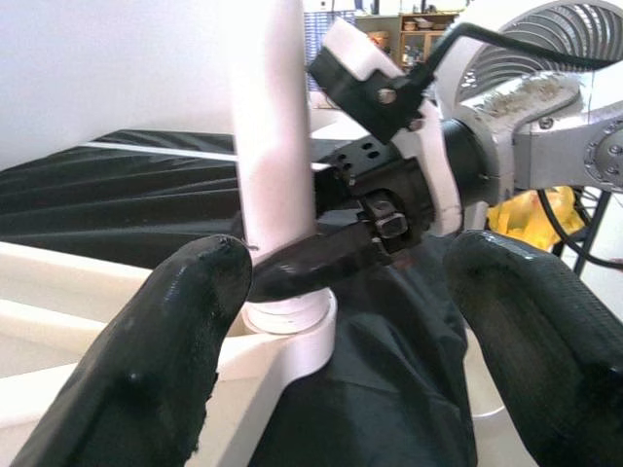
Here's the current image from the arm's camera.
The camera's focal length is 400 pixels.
Input: Check: the point at (509, 147) nearer than 10cm to camera?
A: No
B: Yes
Output: A: No
Input: How far is the point at (536, 280) from where the picture was taken?
A: 6.8cm
B: 12.7cm
Output: A: 6.8cm
Input: Depth reading at the point at (486, 314)?
A: 8.4cm
B: 13.3cm
Output: A: 8.4cm
Input: So how much further back is the point at (26, 169) than the point at (200, 360), then?
A: 54.5cm
B: 83.5cm
Output: A: 54.5cm
Input: Which object has the greater depth, the point at (522, 335) or the point at (600, 30)?
A: the point at (600, 30)
B: the point at (522, 335)
Output: A: the point at (600, 30)
Input: Calculate the distance from the point at (486, 314) to the point at (522, 335).
A: 1.3cm
B: 2.5cm
Output: A: 1.3cm
